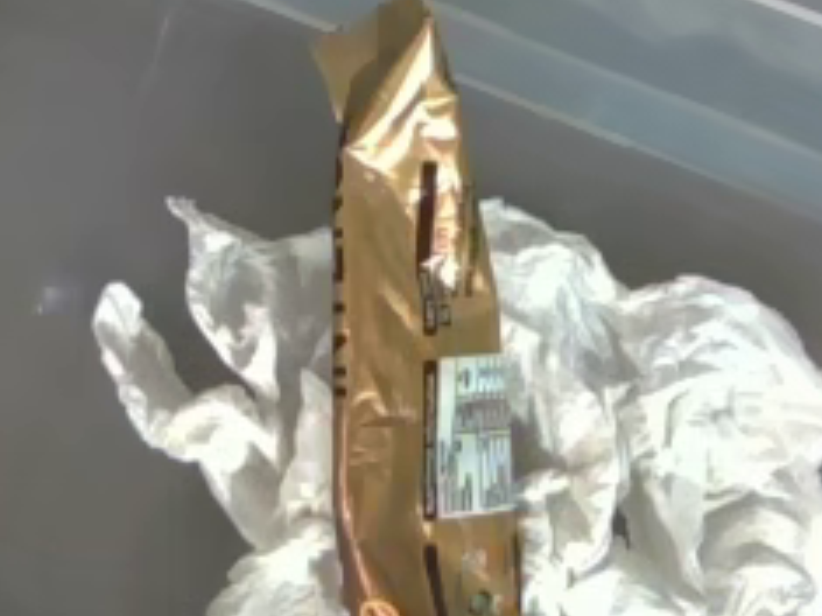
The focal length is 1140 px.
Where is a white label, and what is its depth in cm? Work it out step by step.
Location: (477, 488)
Opposite edges: (467, 359), (475, 513)
Size in the image = sqrt((475 - 467)**2 + (513 - 359)**2) = 154 px
Real size ~ 2.9 cm
Distance = focal length * real size / size in the image = 1140 * 2.9 / 154 = 21.5 cm
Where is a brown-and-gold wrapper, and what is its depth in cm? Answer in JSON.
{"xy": [421, 442], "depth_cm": 20.9}
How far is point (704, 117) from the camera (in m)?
0.249
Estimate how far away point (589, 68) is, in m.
0.252
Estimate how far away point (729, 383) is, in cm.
22.8
